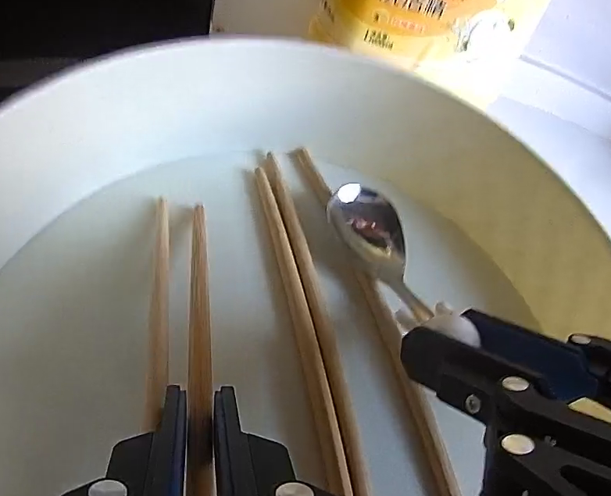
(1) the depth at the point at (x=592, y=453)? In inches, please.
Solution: It's roughly 3.4 in from the lens.
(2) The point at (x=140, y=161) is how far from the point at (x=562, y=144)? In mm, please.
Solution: ~358 mm
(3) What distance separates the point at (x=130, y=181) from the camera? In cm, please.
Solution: 19.1 cm or so.
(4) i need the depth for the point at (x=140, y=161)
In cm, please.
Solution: 19.1 cm, roughly.
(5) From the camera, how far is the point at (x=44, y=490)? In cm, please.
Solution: Estimated at 11.9 cm.
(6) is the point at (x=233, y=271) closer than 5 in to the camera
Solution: no
